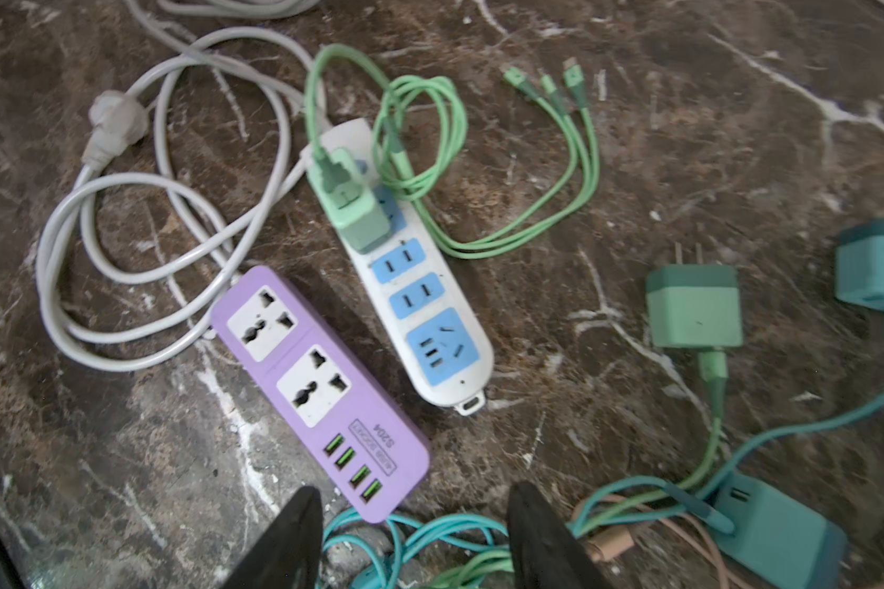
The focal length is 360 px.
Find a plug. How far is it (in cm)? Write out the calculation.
Pixel: (790, 546)
Edge pixels: (757, 574), (800, 503)
Size in pixels = √((800 - 757)² + (574 - 503)²) = 83 px
Physical size ≈ 4.1 cm
Depth = focal length · physical size / size in pixels = 360 · 4.1 / 83 = 17.8 cm
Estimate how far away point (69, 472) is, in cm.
24.0
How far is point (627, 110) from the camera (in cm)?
26.5
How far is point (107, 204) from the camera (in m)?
0.279
